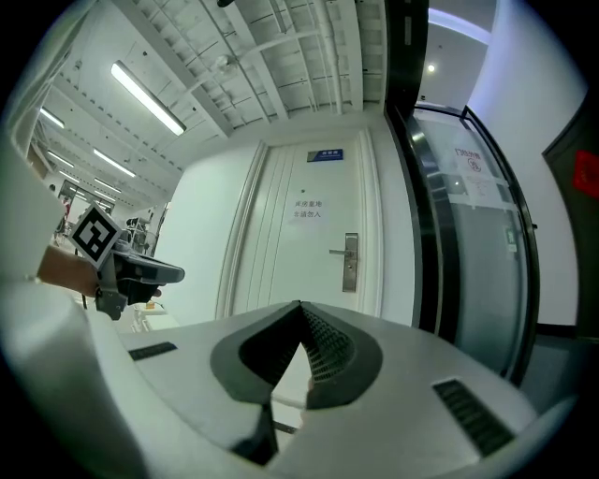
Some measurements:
**Would pixel (291, 198) be farther from the viewpoint than pixel (286, 285)? Yes or no?**
yes

**Would pixel (210, 133) be farther from the viewpoint than pixel (388, 175)? Yes or no?**
yes

**Using depth, how far is pixel (397, 130) from pixel (388, 175)? Report lengths in mm.**
~463 millimeters

**Pixel (278, 180) is how far from the camera? Report lengths in mm.**
~1125 millimeters

**Pixel (397, 130) is how far from the camera? Report lengths in mm.**
~851 millimeters

